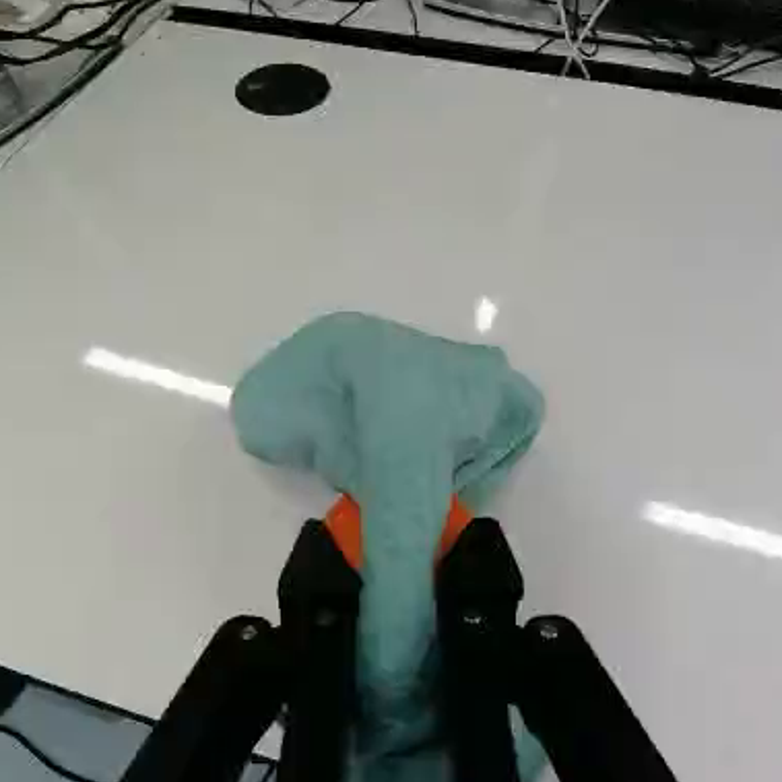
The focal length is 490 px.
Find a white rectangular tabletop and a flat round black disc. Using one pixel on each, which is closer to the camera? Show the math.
White rectangular tabletop: pixel (686, 362), depth ≈ 31.6 cm
Flat round black disc: pixel (283, 89), depth ≈ 46.6 cm
Comparison: 31.6 < 46.6
Answer: white rectangular tabletop
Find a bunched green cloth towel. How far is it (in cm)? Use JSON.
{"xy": [380, 403], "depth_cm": 15.1}
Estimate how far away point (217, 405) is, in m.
0.301
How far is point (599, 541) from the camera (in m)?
0.261
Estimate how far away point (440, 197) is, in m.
0.392
